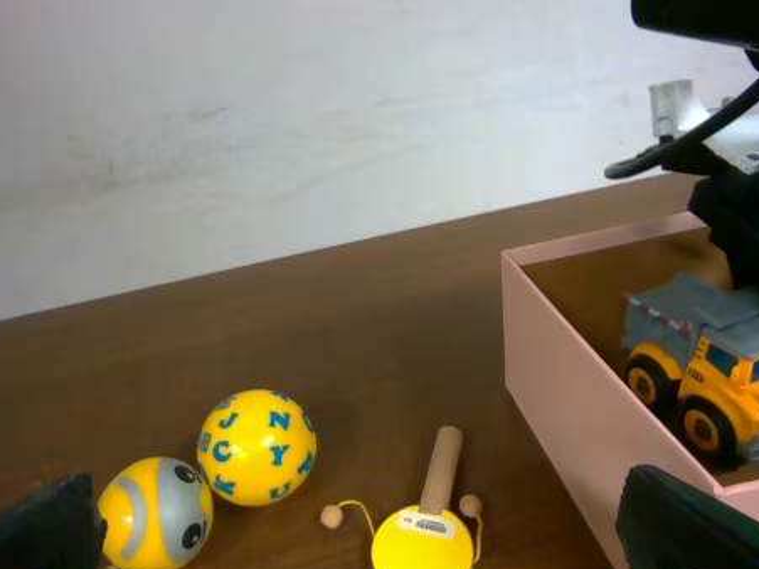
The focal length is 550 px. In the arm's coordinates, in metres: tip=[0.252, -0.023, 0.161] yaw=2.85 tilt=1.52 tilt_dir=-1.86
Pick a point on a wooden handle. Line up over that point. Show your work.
Wooden handle: at (448, 445)
Spot straight below the gripper: below the image
Error right in the image ≈ 0.025 m
Error up in the image ≈ 0.167 m
Image right, in the arm's axes = (cos(yaw), sin(yaw)) = (cos(2.85), sin(2.85)) = (-0.958, 0.287)
Image up, in the arm's axes = (-sin(yaw), cos(yaw)) = (-0.287, -0.958)
Move = error right * image right + error up * image up = 0.025 * (-0.958, 0.287) + 0.167 * (-0.287, -0.958) = (-0.072, -0.153) m
Target = tip + move = (0.252, -0.023) + (-0.072, -0.153) = (0.180, -0.176) m
Length of the move = sqrt((-0.072)^2 + (-0.153)^2) = 0.169 m
Lined up already (within 0.02 m)? 0.169 >= 0.02, so no
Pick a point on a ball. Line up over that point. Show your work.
Ball: at (256, 438)
Spot straight below the gripper: below the image
Error right in the image ≈ -0.074 m
Error up in the image ≈ 0.146 m
Image right, in the arm's axes = (cos(yaw), sin(yaw)) = (cos(2.85), sin(2.85)) = (-0.958, 0.287)
Image up, in the arm's axes = (-sin(yaw), cos(yaw)) = (-0.287, -0.958)
Move = error right * image right + error up * image up = -0.074 * (-0.958, 0.287) + 0.146 * (-0.287, -0.958) = (0.029, -0.161) m
Target = tip + move = (0.252, -0.023) + (0.029, -0.161) = (0.281, -0.184) m
Length of the move = sqrt(0.029^2 + (-0.161)^2) = 0.164 m
Lined up already (within 0.02 m)? 0.164 >= 0.02, so no
